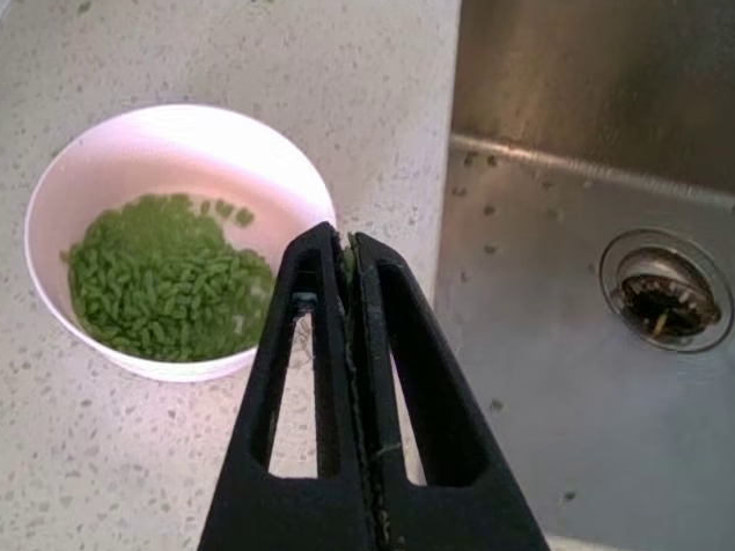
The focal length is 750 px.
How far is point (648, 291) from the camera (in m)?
0.56
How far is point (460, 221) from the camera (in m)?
0.58
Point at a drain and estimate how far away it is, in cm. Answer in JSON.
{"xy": [668, 295], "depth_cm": 56.2}
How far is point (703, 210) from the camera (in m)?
0.60
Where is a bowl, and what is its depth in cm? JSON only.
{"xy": [184, 148], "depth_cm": 30.6}
